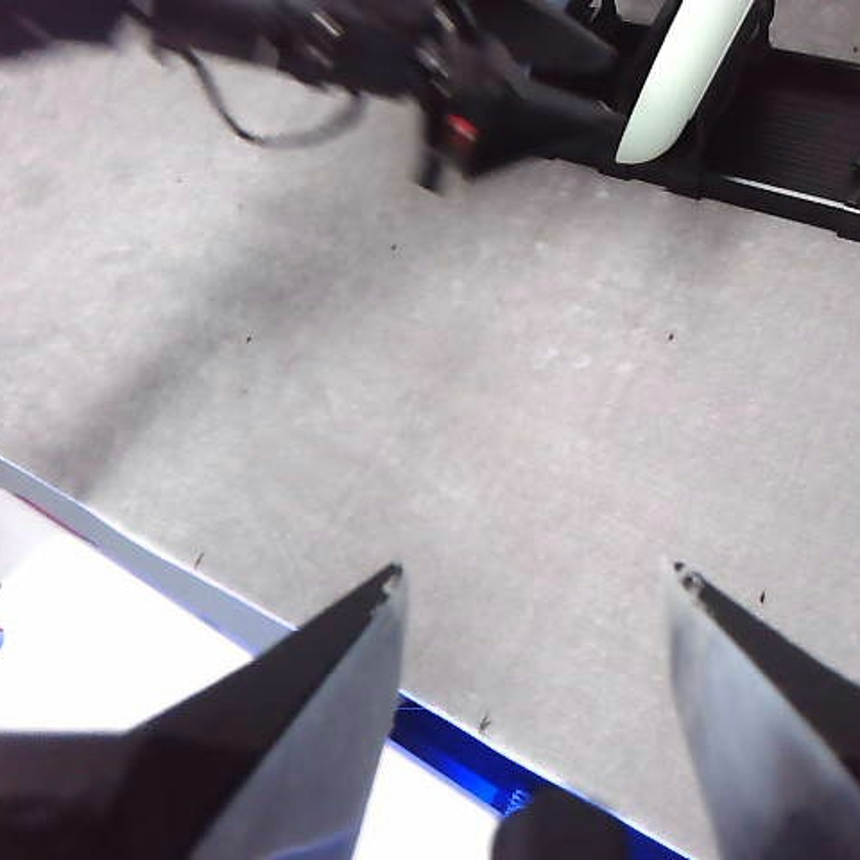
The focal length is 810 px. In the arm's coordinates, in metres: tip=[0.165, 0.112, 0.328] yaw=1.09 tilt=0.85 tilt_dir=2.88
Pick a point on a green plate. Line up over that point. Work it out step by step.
Green plate: pixel (687, 72)
Going straight down, the gripper lands at: (693, 762)
Gap right in the image: about 0.027 m
Gap up in the image: about 0.303 m
Image right, in the arm's axes = (cos(yaw), sin(yaw)) = (cos(1.09), sin(1.09)) = (0.462, 0.887)
Image up, in the arm's axes = (-sin(yaw), cos(yaw)) = (-0.887, 0.462)
Move = gap right * image right + gap up * image up = 0.027 * (0.462, 0.887) + 0.303 * (-0.887, 0.462) = (-0.256, 0.164) m
New position = tip + move = (0.165, 0.112) + (-0.256, 0.164) = (-0.091, 0.276) m
Length of the move = sqrt((-0.256)^2 + 0.164^2) = 0.304 m
Lined up before moving (within 0.02 m)? 0.304 >= 0.02, so no
